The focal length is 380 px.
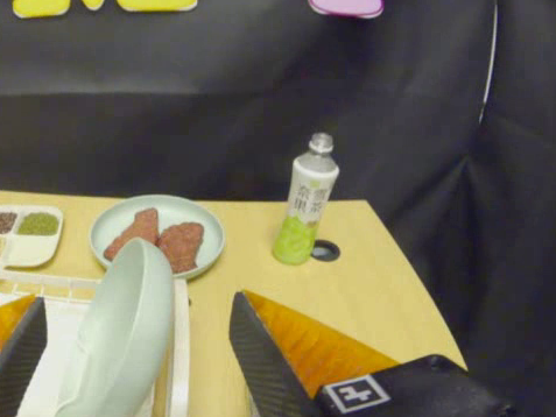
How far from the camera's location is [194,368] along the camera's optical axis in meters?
0.362

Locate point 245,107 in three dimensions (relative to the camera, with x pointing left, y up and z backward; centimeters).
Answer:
(5.6, 21.5, -68.5)

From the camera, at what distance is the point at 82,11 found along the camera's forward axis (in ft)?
1.587

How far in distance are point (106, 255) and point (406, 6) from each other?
0.775 meters

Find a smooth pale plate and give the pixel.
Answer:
[119, 343]

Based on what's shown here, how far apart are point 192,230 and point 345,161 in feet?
1.359

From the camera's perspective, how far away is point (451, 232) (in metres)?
0.952

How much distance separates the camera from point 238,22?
0.584 metres

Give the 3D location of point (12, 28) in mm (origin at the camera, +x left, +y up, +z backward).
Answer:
(439, 358, -454)

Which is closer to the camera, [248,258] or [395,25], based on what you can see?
[248,258]

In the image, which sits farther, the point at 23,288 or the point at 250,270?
the point at 250,270

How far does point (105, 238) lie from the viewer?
20.25 inches

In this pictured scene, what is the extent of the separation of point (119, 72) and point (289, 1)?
349 mm

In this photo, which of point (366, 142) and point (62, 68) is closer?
point (62, 68)

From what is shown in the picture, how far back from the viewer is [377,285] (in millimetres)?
533

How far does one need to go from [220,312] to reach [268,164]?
0.415 m

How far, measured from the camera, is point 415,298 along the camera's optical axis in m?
0.517

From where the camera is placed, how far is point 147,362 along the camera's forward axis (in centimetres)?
18.4
